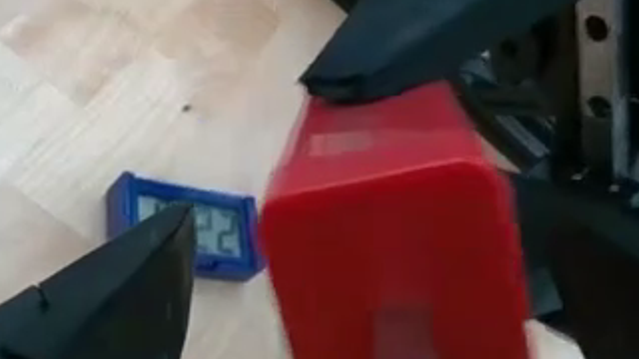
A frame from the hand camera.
The red block @ (388,214) lies roughly 4.0 cm from the fingertips.
